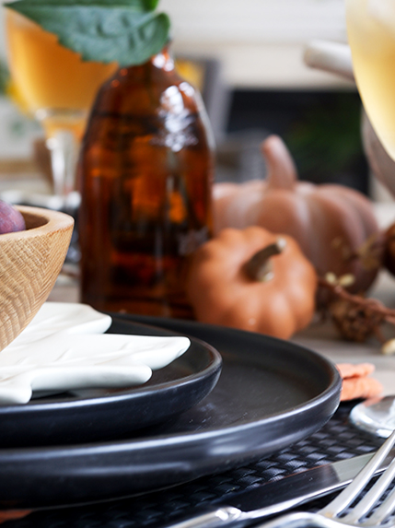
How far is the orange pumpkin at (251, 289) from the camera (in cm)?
85.6
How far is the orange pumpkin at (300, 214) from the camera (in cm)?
94.9
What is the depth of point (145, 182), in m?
0.87
